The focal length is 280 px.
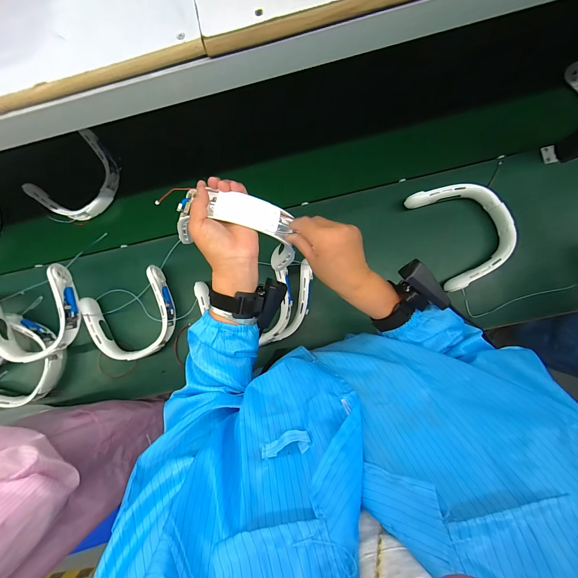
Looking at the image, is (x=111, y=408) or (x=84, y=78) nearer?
(x=84, y=78)

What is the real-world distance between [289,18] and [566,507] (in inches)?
16.60

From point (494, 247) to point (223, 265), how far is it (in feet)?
2.434

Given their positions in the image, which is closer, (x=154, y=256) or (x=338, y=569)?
(x=338, y=569)

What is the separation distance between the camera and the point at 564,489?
6.86 inches

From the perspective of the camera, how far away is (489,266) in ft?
2.239

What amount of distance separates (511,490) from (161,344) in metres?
0.706

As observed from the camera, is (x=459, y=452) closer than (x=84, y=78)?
Yes

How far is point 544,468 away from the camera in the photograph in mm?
186

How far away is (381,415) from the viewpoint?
26.1cm

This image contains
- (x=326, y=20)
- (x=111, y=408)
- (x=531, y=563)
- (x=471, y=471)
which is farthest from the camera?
(x=111, y=408)

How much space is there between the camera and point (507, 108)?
0.765m

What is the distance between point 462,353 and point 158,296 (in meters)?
0.654

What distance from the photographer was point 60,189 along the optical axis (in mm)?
786

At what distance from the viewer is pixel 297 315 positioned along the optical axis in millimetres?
690

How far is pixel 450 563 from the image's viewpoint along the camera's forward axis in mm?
152

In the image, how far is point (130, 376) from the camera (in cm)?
76.3

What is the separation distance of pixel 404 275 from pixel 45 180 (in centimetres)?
98.5

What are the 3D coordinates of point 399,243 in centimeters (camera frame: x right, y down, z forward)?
(30.3, -12.4, 77.8)

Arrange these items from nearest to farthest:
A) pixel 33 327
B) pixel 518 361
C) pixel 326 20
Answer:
pixel 326 20 → pixel 518 361 → pixel 33 327

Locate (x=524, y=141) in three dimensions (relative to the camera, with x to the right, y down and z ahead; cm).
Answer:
(62.6, -39.0, 75.4)

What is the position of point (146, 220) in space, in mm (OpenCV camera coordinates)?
(-407, -196, 809)

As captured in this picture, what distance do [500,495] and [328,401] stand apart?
0.454 feet
